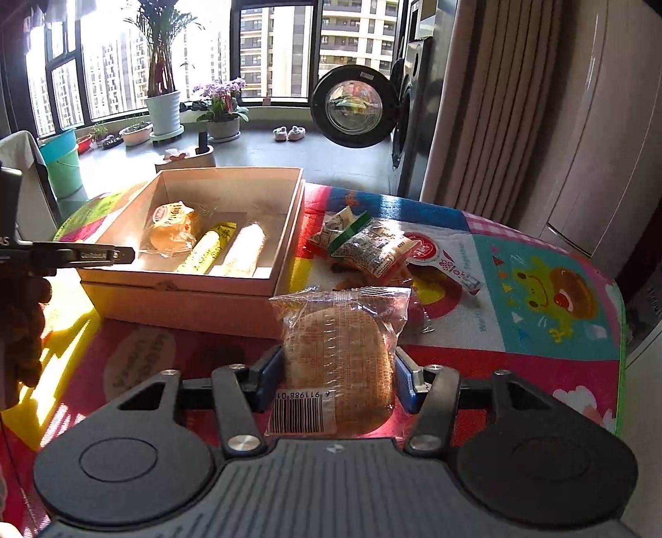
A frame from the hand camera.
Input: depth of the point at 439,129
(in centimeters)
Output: Maybe 68.3 cm.
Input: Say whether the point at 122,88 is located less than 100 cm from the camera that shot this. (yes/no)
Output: No.
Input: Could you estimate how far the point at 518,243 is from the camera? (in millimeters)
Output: 386 mm or so.
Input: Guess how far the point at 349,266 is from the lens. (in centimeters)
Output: It's 31.9 cm away.
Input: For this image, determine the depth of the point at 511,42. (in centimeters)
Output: Around 47.6 cm.
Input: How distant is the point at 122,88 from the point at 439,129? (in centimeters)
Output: Roughly 331.3 cm in a straight line.
